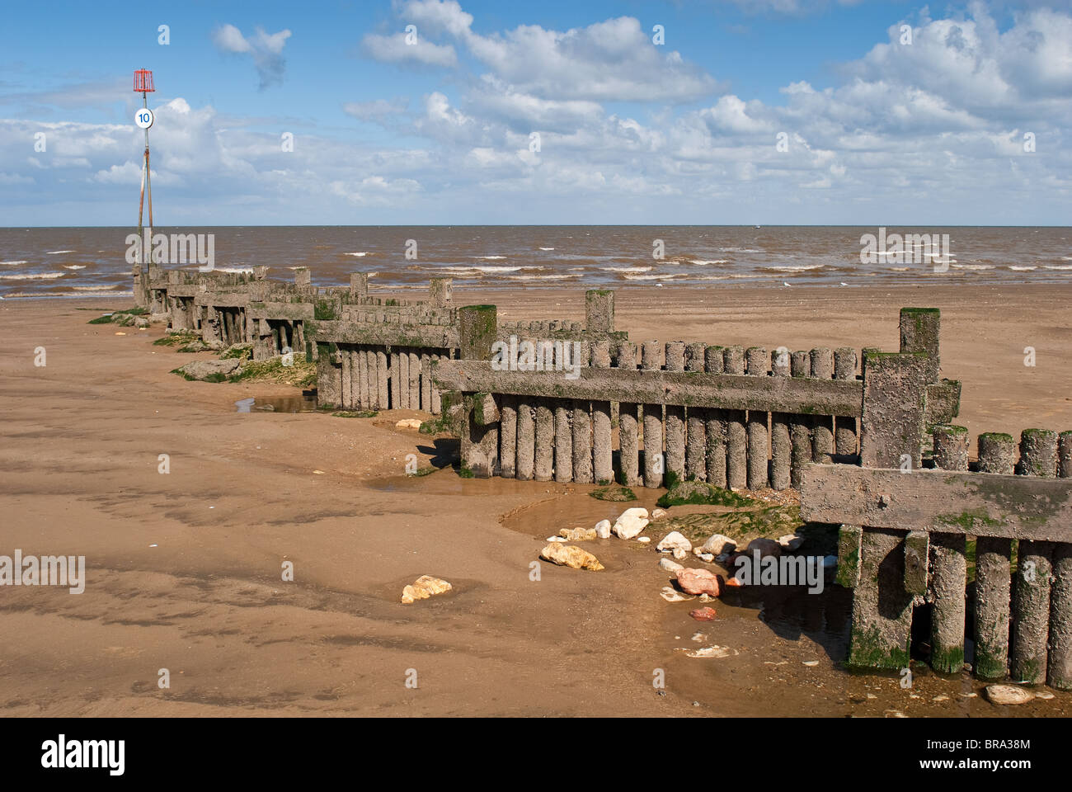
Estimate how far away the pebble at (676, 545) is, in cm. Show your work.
Edges: (663, 537), (685, 558)
Physical size ≈ 27.4 cm
Size in pixels = √((685 - 663)² + (558 - 537)²) = 30 px
Focal length ≈ 900 px
Distance = focal length × physical size / size in pixels = 900 × 27.4 / 30 = 822.0 cm
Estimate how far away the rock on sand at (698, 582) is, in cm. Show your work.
Edges: (676, 579), (720, 584)
Physical size ≈ 36.1 cm
Size in pixels = √((720 - 676)² + (584 - 579)²) = 44 px
Distance = focal length × physical size / size in pixels = 900 × 36.1 / 44 = 738.4 cm
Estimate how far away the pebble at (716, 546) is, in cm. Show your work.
Edges: (705, 542), (735, 549)
Physical size ≈ 28.3 cm
Size in pixels = √((735 - 705)² + (549 - 542)²) = 31 px
Distance = focal length × physical size / size in pixels = 900 × 28.3 / 31 = 821.6 cm
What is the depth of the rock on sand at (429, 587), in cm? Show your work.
Edges: (400, 601), (451, 584)
Physical size ≈ 43.1 cm
Size in pixels = √((451 - 400)² + (601 - 584)²) = 54 px
Distance = focal length × physical size / size in pixels = 900 × 43.1 / 54 = 718.3 cm
